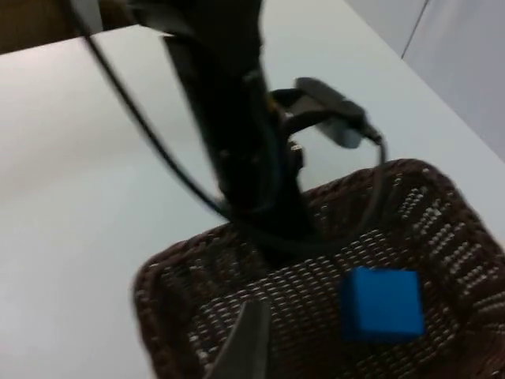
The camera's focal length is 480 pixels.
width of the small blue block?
Measured across, the small blue block comes to 7 centimetres.

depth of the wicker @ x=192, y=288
In this image, the depth of the wicker @ x=192, y=288 is roughly 45 centimetres.

